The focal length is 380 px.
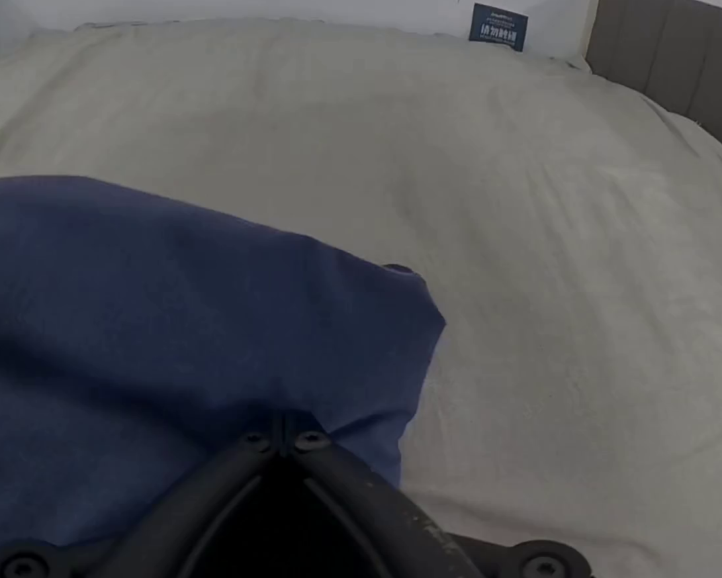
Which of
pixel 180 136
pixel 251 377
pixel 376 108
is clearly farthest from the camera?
pixel 376 108

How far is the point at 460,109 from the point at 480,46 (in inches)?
24.67

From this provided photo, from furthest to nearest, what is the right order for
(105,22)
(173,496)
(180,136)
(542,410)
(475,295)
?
(105,22), (180,136), (475,295), (542,410), (173,496)

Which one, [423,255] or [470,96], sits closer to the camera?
[423,255]

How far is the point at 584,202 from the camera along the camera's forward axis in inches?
10.00

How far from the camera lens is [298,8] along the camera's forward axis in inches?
33.28

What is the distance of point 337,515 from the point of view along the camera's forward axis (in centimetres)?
6.6

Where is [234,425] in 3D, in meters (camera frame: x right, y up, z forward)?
(-0.036, -0.042, 0.104)

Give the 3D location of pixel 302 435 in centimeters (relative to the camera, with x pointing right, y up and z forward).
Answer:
(-1.4, -3.8, 9.2)

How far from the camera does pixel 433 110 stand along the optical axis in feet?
1.054

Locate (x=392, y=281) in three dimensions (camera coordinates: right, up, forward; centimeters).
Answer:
(1.1, 0.2, 13.5)

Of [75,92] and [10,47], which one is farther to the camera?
[10,47]

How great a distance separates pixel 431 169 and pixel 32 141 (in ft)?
1.047

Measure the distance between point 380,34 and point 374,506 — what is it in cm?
83.6

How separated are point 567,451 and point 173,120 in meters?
0.326

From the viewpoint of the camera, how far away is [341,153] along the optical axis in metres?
0.243

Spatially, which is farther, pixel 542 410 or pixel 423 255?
pixel 423 255

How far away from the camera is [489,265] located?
19.2 cm

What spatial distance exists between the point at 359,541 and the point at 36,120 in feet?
1.303

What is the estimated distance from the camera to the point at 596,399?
0.480 feet

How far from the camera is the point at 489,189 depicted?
241mm

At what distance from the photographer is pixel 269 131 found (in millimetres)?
253

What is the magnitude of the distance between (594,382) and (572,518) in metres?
0.063
